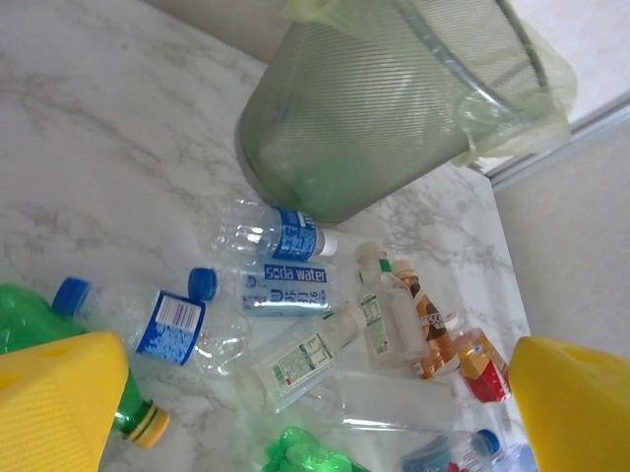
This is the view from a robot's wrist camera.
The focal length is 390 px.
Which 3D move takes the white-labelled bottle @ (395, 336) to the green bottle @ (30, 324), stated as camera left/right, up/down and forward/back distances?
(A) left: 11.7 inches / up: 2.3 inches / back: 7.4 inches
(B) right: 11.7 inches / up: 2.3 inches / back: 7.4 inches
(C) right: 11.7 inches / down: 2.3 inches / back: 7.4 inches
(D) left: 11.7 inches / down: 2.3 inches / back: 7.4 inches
(A) left: 11.7 inches / up: 2.3 inches / back: 7.4 inches
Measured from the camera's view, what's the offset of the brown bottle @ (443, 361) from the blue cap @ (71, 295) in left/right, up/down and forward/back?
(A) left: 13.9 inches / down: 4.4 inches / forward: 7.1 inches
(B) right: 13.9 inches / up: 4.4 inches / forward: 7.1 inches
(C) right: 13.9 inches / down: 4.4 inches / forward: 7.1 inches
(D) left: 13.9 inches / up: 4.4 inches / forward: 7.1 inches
(C) right: 13.9 inches / down: 4.4 inches / forward: 7.1 inches
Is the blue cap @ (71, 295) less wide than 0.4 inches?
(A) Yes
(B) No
(B) No
